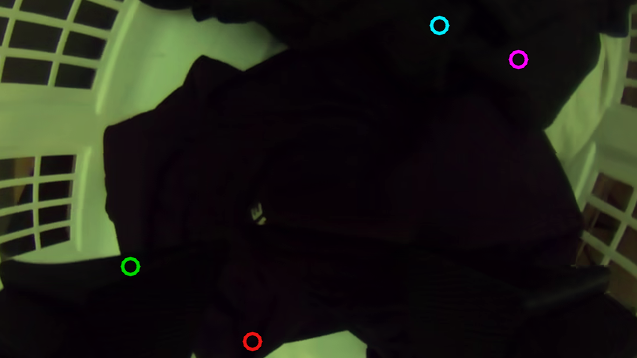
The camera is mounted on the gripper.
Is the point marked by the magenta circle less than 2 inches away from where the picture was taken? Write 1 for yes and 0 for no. 0
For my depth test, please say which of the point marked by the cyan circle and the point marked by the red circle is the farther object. point marked by the red circle
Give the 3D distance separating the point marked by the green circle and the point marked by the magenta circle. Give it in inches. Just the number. 5.1
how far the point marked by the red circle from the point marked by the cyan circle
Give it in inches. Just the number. 7.8
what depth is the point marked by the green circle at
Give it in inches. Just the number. 2.3
